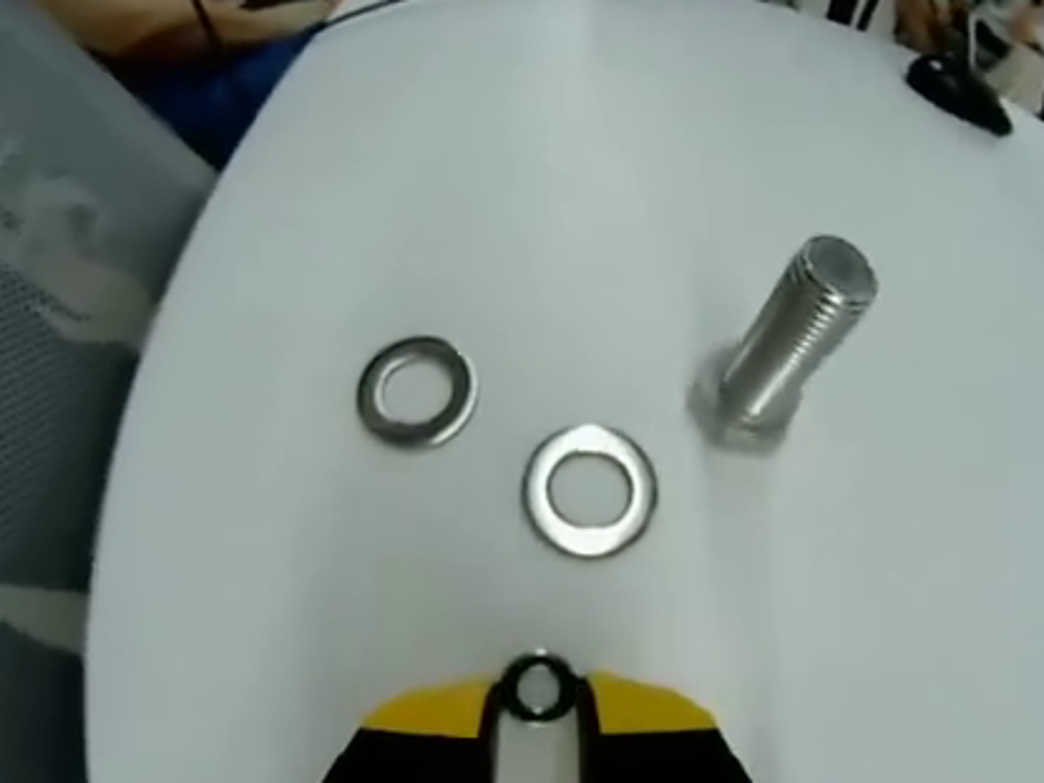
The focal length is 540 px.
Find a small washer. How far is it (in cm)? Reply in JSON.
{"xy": [579, 441], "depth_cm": 14.4}
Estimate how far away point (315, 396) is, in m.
0.15
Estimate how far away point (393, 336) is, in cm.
16.1
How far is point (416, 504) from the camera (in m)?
0.14
